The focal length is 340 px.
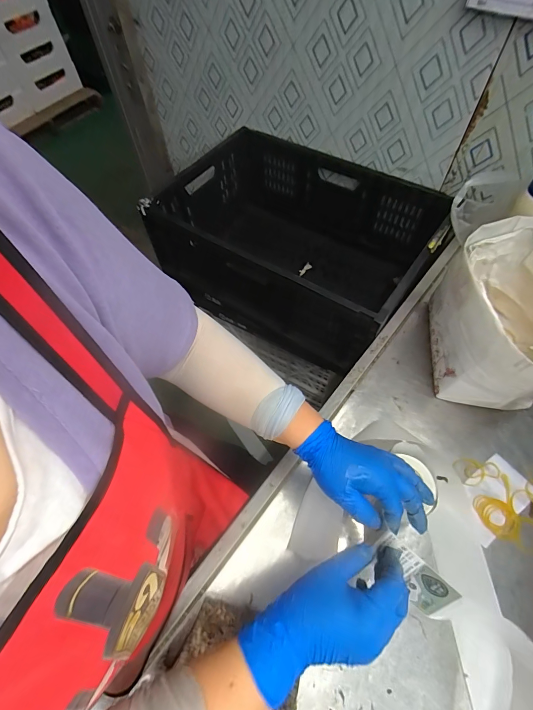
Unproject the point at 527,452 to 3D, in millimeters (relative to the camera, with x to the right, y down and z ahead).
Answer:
(392, 148, 512)

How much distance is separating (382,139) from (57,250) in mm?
801

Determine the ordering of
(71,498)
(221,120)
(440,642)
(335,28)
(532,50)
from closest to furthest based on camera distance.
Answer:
(71,498) < (440,642) < (532,50) < (335,28) < (221,120)

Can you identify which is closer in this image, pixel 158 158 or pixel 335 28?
pixel 335 28

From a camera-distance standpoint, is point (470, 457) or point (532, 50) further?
point (532, 50)

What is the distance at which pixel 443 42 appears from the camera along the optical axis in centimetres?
61.8

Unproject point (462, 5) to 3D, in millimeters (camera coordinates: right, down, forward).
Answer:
(320, -569, 580)

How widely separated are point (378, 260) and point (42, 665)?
3.168ft

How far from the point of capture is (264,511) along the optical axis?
46.1cm

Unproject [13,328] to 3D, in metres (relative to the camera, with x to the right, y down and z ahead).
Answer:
(-0.131, -0.013, 0.173)

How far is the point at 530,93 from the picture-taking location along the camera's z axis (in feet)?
1.973

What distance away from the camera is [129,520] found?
0.214 metres

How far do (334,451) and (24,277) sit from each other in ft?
1.025

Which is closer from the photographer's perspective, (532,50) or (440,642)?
(440,642)

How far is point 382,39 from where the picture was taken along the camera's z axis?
2.136 feet

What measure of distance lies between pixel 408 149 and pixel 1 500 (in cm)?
91.7

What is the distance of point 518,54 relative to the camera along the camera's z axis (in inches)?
23.26

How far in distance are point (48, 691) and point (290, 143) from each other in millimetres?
1028

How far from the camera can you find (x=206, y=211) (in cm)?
92.6

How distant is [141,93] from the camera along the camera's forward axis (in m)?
1.003

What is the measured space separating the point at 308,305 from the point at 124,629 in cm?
54.4

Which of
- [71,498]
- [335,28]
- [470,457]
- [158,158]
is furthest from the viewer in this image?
[158,158]

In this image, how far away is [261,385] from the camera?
37.6 cm
